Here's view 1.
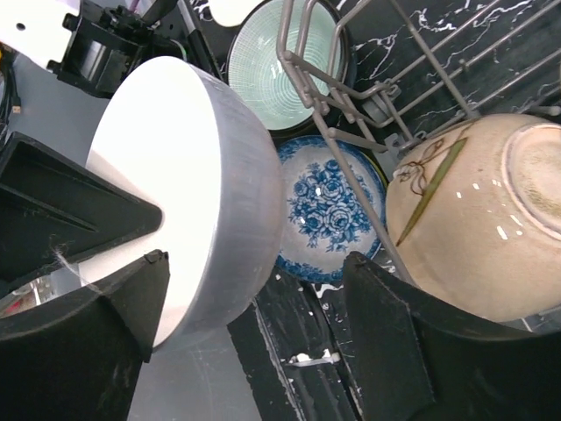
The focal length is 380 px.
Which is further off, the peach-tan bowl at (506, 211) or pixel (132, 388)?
The peach-tan bowl at (506, 211), by depth.
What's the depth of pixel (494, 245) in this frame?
Its depth is about 0.172 meters.
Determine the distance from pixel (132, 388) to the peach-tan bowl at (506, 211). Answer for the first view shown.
They're about 0.163 meters apart.
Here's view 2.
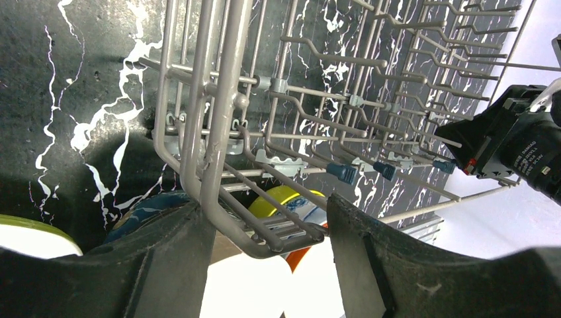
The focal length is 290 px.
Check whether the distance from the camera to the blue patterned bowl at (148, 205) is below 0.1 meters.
no
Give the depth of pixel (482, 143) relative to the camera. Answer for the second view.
0.305 meters.
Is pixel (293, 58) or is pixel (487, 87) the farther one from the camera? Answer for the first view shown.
Pixel (487, 87), by depth.
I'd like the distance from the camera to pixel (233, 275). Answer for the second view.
The camera is 0.163 meters from pixel (233, 275).
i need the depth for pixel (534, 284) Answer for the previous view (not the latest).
0.175 meters, roughly.
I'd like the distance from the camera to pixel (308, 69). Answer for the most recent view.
Pixel (308, 69) sits about 0.302 meters away.
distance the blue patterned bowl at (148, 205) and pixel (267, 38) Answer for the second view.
approx 0.175 meters
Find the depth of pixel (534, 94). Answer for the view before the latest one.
Depth: 0.282 meters.
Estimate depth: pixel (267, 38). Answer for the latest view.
Somewhere near 0.260 meters.
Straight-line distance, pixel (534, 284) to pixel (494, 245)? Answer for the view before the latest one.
Looks like 0.027 meters.
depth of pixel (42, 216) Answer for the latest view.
Around 0.201 meters.
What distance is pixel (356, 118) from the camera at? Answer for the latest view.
It's 0.378 meters away.
